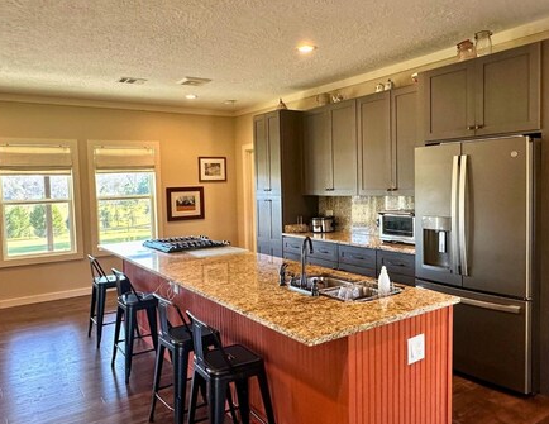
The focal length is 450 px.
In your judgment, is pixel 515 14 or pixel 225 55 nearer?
pixel 515 14

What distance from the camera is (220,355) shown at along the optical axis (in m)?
2.33

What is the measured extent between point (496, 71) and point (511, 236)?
3.72ft

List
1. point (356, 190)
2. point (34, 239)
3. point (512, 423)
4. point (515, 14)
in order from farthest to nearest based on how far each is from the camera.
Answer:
1. point (34, 239)
2. point (356, 190)
3. point (515, 14)
4. point (512, 423)

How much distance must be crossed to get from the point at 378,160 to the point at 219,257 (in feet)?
6.28

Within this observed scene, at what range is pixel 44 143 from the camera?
573cm

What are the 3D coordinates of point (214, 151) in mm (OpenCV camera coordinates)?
(-949, -958, 7070)

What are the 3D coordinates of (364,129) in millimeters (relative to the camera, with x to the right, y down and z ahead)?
(924, -842, 4597)

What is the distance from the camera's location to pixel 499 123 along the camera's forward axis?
3.11 metres

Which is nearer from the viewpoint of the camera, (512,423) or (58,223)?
(512,423)

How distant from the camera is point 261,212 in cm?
594

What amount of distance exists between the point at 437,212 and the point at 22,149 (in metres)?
4.96

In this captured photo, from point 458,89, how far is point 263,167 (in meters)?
2.89

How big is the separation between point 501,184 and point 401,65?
1.96 meters

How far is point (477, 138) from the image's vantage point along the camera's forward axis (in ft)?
10.7

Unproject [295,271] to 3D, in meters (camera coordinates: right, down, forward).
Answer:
(0.14, 0.39, 2.96)

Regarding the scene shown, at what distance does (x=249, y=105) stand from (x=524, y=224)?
4601mm

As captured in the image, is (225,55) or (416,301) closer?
(416,301)

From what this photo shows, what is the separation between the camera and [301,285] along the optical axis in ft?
8.20

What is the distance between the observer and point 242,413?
8.57ft

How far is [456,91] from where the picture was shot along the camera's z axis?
11.0 ft

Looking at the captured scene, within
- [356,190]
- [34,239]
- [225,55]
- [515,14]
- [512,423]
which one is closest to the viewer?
[512,423]

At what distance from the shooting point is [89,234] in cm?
606
